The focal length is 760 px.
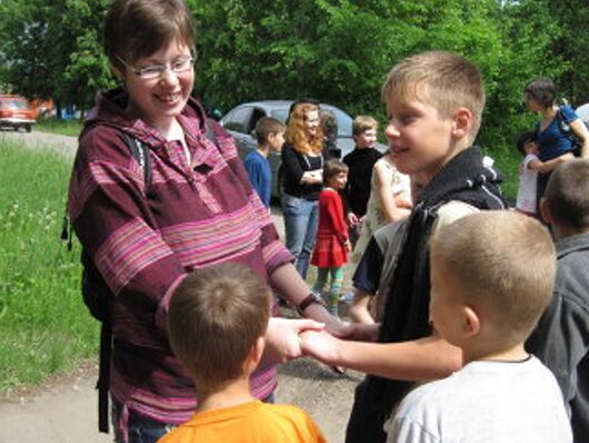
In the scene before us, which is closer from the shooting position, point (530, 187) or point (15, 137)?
point (530, 187)

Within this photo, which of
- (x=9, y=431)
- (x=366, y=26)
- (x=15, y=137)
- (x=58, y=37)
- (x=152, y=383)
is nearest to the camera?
(x=152, y=383)

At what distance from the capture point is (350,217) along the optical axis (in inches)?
274

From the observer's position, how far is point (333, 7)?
2086 cm

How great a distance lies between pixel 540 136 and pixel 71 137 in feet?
84.9

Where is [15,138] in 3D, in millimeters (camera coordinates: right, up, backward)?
(-8335, 2467, -22703)

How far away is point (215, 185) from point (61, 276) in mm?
4476

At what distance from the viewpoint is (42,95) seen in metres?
48.6

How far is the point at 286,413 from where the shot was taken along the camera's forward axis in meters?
1.82

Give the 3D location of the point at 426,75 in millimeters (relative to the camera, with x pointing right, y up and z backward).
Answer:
(369, 409, -2136)

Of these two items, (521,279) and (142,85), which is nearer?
(521,279)

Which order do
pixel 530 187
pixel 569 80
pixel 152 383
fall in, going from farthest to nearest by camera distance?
pixel 569 80
pixel 530 187
pixel 152 383

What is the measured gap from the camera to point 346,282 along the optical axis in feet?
25.5

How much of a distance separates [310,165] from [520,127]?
14.8 m

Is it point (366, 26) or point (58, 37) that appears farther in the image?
point (58, 37)

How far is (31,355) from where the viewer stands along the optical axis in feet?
16.4

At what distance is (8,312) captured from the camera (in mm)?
5538

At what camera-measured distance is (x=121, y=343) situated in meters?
2.12

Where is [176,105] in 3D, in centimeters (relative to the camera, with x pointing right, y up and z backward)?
(-33, 33, -216)

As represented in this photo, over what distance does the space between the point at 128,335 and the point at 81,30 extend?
137ft

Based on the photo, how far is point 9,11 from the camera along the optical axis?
161 ft

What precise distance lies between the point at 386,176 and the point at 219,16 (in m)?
24.5

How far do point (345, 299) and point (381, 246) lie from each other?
451cm
